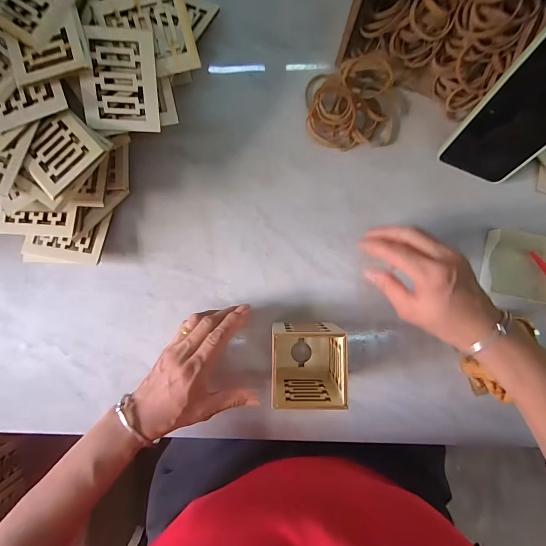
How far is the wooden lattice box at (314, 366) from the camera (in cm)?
30.9
